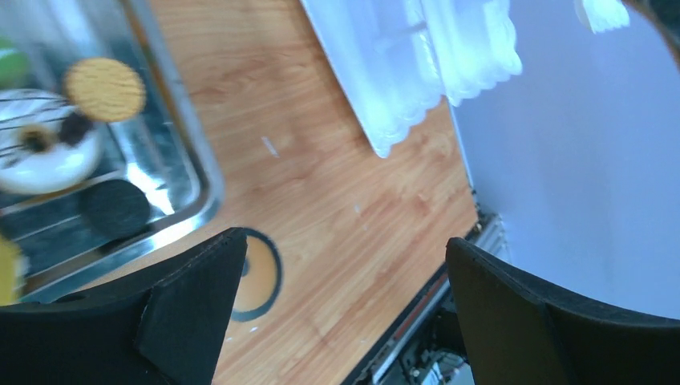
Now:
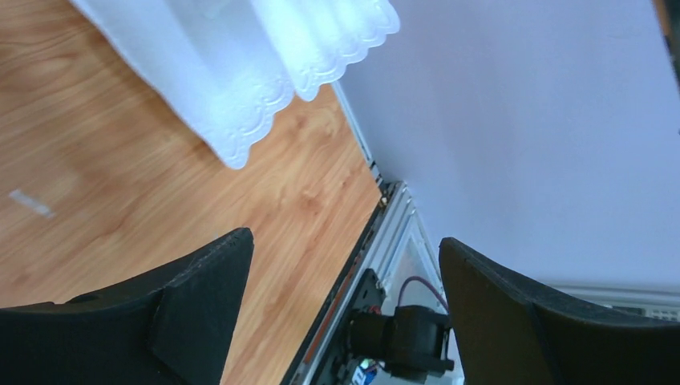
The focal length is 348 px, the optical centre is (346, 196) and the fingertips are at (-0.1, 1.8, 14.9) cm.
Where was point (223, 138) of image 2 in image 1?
[374, 136]
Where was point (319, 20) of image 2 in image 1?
[464, 57]
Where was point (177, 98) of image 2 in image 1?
[354, 99]
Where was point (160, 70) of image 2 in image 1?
[347, 79]
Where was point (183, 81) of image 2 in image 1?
[356, 89]
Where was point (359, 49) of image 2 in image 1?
[490, 81]
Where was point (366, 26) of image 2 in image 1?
[496, 66]
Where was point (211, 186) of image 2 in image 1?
[360, 168]
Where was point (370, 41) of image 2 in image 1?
[498, 76]
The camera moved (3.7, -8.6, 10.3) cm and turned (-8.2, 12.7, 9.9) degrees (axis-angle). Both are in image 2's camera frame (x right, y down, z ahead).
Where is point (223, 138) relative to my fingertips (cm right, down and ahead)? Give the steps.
In image 1: (374, 136)
Lens distortion: small
Without the rotation = (374, 136) rotated by (8.2, -12.7, -9.9) degrees = (281, 85)
Shift in x = 281 - 223 = 58 px
Pixels from centre = 281 - 346 = -65 px
Depth = (focal length · move right - pixels from centre · move ahead) / shift = (348 · 3.7 - (-65) · 10.3) / 58 = (1287.6 - (-669.5)) / 58 = 1957.1 / 58 = 33.7 cm
Right of the camera = (x - centre x) · depth / focal length = (223 - 346) · 33.7 / 348 = -11.9 cm
Down from the camera = (y - centre y) · depth / focal length = (138 - 196) · 33.7 / 348 = -5.6 cm
From the fingertips = (right, down, depth) - fingertips = (-11.9, -5.6, 33.7) - (-0.1, 1.8, 14.9) = (-11.8, -7.4, 18.8) cm
Between the fingers? no
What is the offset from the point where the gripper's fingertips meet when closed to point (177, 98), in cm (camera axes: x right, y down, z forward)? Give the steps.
In image 1: (354, 99)
Lens distortion: small
Without the rotation = (354, 99) rotated by (8.2, -12.7, -9.9) degrees = (252, 46)
Shift in x = 252 - 177 = 75 px
Pixels from centre = 252 - 346 = -94 px
Depth = (focal length · move right - pixels from centre · move ahead) / shift = (348 · 3.7 - (-94) · 10.3) / 75 = (1287.6 - (-968.2)) / 75 = 2255.8 / 75 = 30.1 cm
Right of the camera ≈ -14.8 cm
Down from the camera ≈ -8.6 cm
From the fingertips = (right, down, depth) - fingertips = (-14.8, -8.6, 30.1) - (-0.1, 1.8, 14.9) = (-14.7, -10.4, 15.2) cm
Between the fingers? no
